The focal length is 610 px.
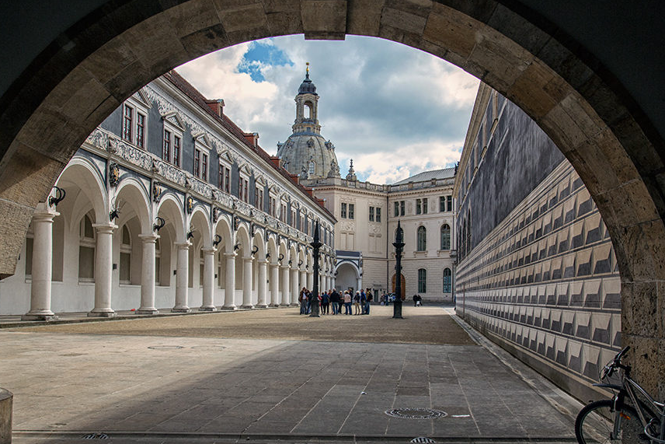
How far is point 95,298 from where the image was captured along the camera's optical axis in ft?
79.2

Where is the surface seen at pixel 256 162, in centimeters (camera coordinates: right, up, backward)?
(-525, 413, -4247)

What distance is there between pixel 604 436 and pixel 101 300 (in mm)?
21627

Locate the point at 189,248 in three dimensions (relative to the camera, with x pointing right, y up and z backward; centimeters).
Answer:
(-902, -167, -3865)

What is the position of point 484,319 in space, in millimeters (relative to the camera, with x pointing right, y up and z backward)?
(4793, -3094, -19393)

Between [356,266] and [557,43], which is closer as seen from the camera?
[557,43]

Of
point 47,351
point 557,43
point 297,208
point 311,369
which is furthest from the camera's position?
point 297,208

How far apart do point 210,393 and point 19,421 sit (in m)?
2.21

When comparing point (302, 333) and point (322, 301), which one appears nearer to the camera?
point (302, 333)

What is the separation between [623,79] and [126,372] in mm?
7675

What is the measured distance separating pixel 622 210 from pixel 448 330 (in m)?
16.7

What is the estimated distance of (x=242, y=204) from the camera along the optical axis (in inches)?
1545

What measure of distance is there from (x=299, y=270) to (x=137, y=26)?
5267cm

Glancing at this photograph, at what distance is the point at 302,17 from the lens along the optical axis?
4874 mm

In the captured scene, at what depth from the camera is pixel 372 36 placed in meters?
5.22

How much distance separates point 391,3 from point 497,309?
12537mm

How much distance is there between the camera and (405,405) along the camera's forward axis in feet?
22.4

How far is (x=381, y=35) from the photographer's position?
5183 mm

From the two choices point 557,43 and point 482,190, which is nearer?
point 557,43

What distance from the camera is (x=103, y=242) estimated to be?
75.8 ft

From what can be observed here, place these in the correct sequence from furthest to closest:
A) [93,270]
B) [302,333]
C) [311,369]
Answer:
[93,270] > [302,333] > [311,369]

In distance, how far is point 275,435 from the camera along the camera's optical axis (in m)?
5.36

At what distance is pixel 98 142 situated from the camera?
72.0 feet
